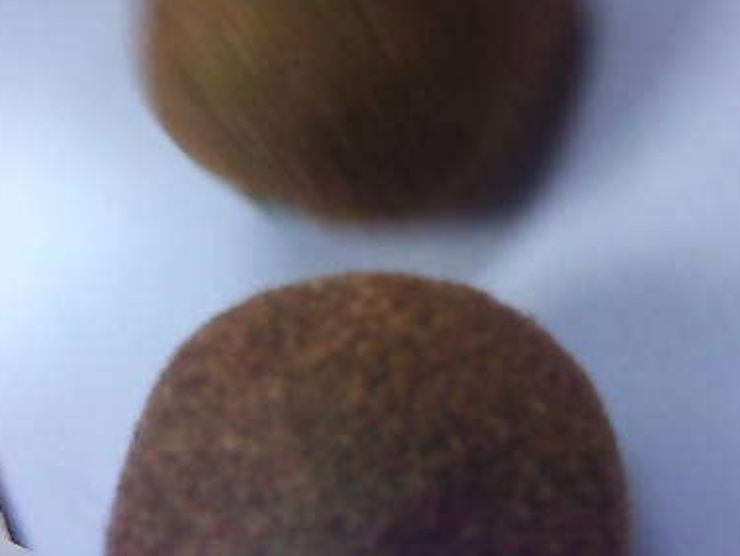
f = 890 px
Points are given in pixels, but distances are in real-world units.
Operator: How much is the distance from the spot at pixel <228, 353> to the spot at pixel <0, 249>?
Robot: It comes to 13.9 cm.
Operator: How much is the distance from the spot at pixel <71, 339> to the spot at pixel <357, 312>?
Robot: It comes to 11.7 cm.
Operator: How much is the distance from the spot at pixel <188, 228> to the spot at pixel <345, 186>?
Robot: It comes to 6.6 cm.
